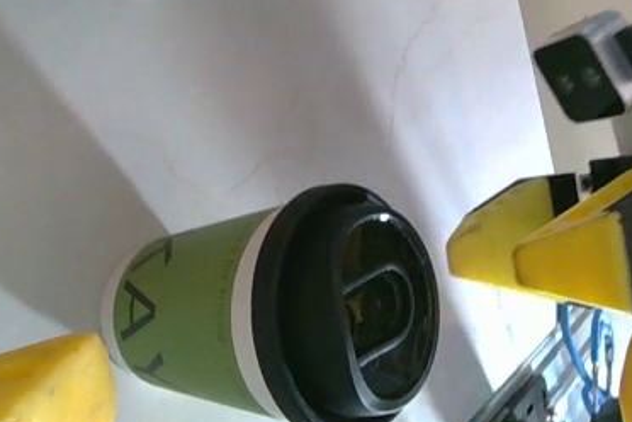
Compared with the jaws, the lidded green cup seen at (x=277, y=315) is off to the left.
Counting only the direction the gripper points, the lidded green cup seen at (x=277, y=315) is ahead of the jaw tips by 9.4 centimetres.
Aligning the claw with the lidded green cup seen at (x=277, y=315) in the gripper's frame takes 2.7 centimetres left and 7.6 centimetres down.
